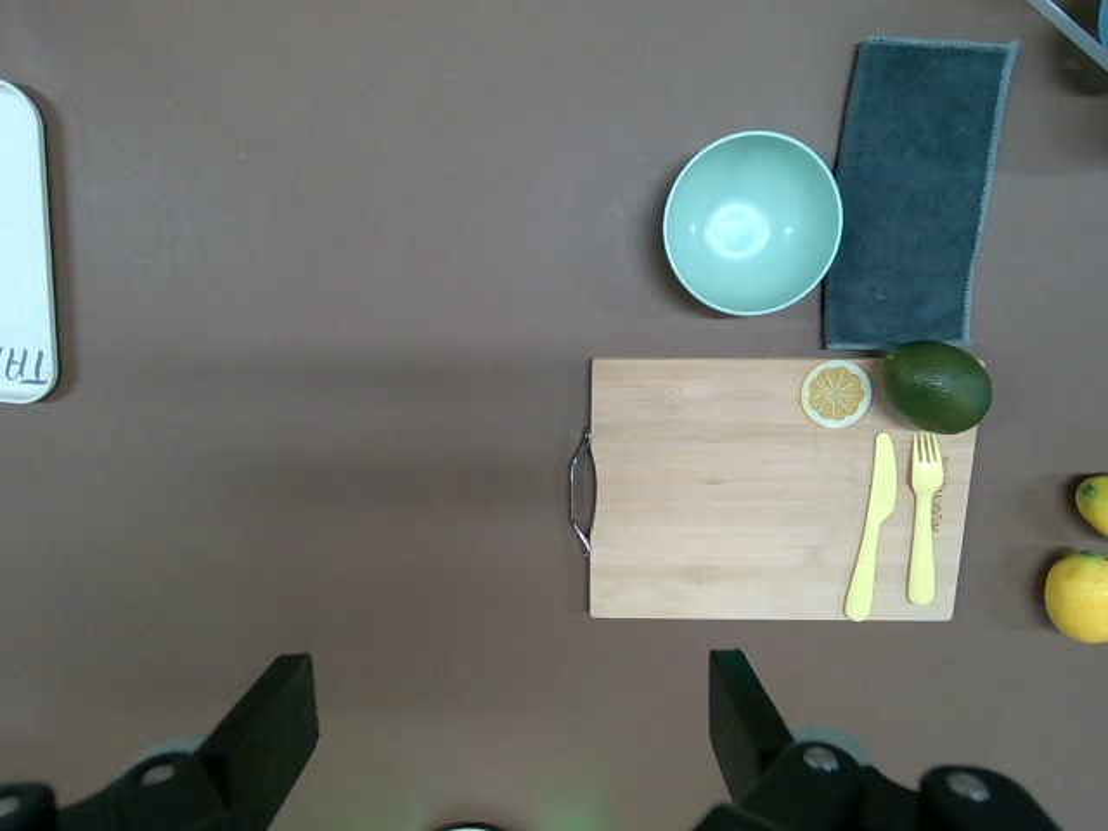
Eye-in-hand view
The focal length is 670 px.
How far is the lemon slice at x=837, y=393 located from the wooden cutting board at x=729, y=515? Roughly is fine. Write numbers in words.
fourteen centimetres
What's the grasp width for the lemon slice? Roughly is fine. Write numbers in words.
six centimetres
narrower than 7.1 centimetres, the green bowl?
nope
